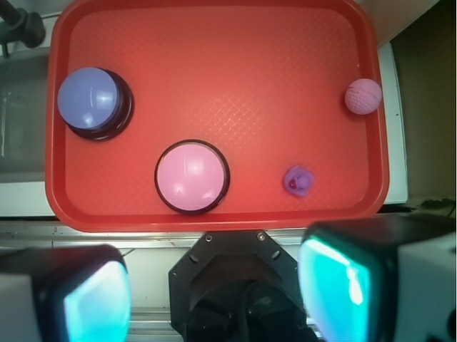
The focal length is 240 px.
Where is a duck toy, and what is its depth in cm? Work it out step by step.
Pixel: (298, 179)
Endpoints: (286, 174), (310, 188)
Size in pixels = sqrt((310 - 286)^2 + (188 - 174)^2) = 28 px
Actual size: about 3.3 cm
Depth = focal length * actual size / size in pixels = 240 * 3.3 / 28 = 28.3 cm
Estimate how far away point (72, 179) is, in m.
0.28
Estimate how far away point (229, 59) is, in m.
0.29
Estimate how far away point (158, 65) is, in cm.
28.5
